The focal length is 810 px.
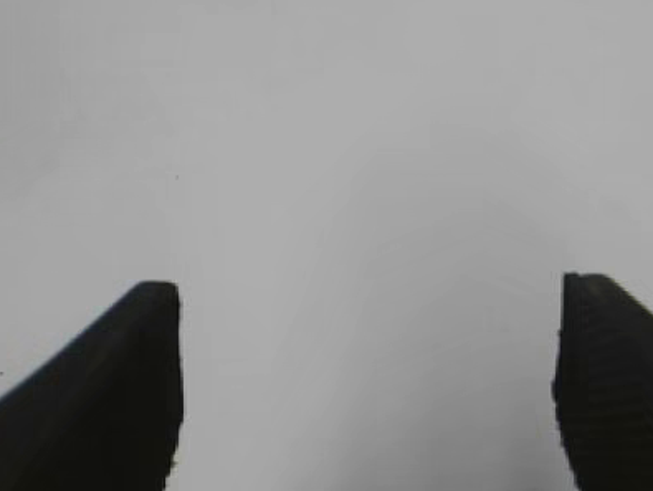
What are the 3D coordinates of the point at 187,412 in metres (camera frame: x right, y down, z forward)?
(-0.060, 0.072, 0.366)

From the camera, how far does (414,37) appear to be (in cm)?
47.3

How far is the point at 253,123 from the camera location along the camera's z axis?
0.446m

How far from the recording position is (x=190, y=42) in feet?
1.577

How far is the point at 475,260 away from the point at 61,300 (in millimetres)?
198

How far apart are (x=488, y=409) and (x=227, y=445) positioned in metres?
0.113

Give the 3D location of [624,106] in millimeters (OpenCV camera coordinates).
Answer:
(165, -77, 437)

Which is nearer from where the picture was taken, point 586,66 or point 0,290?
point 0,290

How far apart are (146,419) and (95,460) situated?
16 mm

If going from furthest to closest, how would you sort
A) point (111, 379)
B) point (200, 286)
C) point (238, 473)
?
point (200, 286)
point (238, 473)
point (111, 379)

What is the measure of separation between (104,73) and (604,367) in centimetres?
42.1

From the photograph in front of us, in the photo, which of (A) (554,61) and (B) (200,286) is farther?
(A) (554,61)

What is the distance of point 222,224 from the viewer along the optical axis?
0.414m

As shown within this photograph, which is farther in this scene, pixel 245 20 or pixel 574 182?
pixel 245 20

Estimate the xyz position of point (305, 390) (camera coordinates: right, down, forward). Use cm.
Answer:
(-0.9, 6.4, 36.7)

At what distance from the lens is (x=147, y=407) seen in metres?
0.107

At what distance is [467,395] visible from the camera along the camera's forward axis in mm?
361

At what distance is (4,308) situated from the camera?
0.398 meters

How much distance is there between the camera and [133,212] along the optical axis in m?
0.420

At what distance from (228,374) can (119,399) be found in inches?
10.99

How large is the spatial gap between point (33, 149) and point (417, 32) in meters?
0.226

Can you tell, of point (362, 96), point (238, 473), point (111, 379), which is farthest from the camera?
point (362, 96)

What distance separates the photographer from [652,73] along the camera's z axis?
1.472 ft
